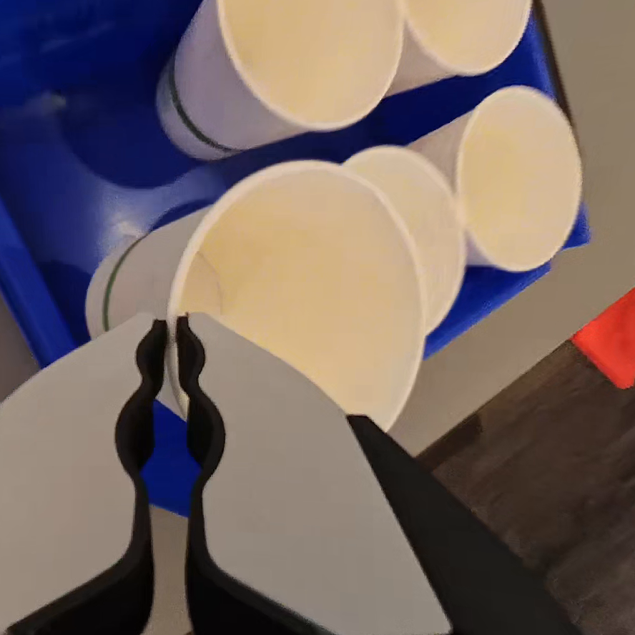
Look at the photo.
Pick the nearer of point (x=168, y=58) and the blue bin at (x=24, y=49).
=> The blue bin at (x=24, y=49) is in front.
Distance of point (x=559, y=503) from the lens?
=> It's about 179 cm away.
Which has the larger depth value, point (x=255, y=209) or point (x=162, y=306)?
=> The more distant is point (x=255, y=209).
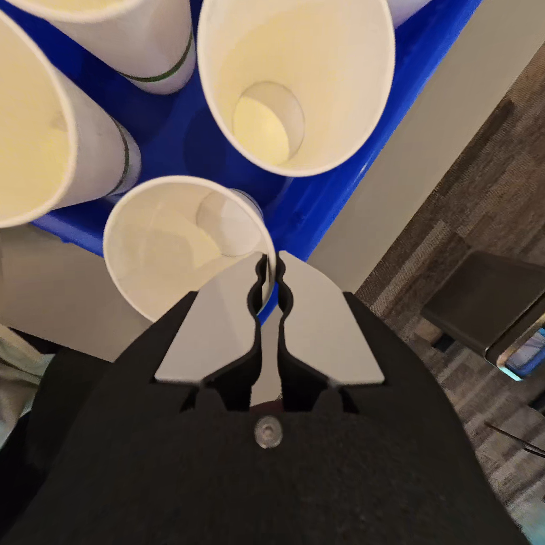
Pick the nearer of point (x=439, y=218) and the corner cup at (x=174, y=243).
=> The corner cup at (x=174, y=243) is in front.
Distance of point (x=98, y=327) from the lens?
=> It's about 24 cm away.
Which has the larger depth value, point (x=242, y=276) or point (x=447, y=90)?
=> The more distant is point (x=447, y=90).
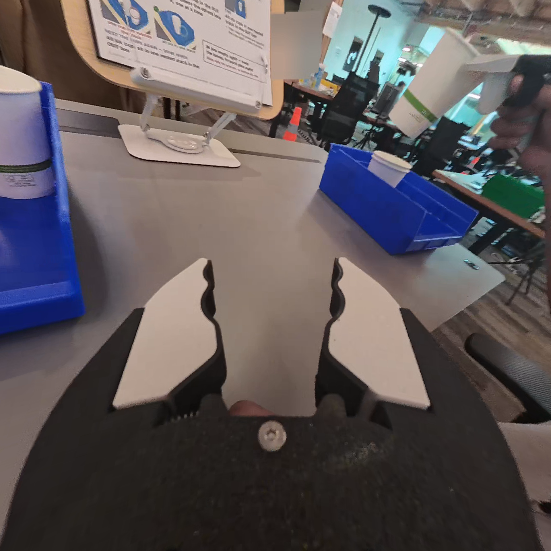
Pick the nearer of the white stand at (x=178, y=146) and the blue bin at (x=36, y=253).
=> The blue bin is in front.
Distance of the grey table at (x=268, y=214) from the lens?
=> It's about 42 cm away.
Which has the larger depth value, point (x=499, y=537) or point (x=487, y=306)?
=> The more distant is point (x=487, y=306).
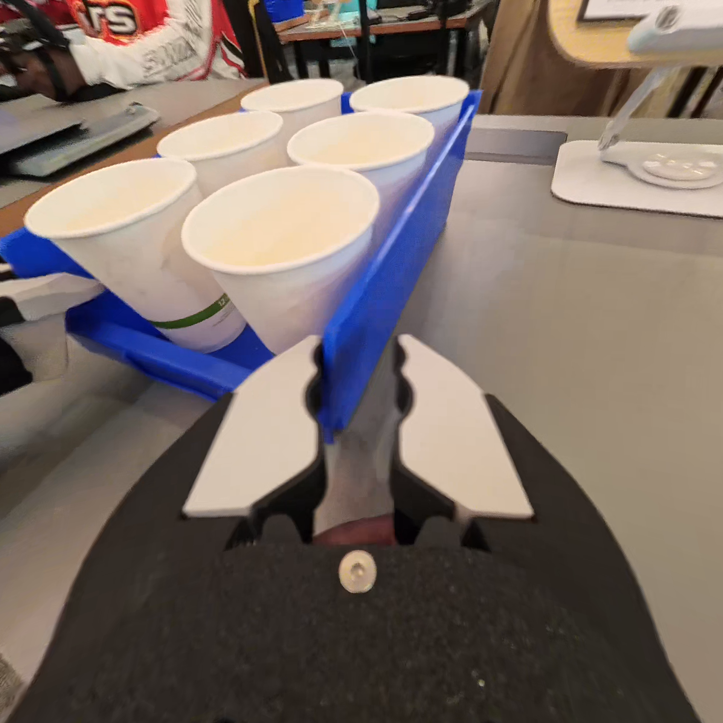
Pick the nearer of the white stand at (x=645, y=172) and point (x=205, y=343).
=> Point (x=205, y=343) is in front.
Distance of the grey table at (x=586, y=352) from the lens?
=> It's about 21 cm away.
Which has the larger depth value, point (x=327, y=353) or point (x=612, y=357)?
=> The more distant is point (x=612, y=357).
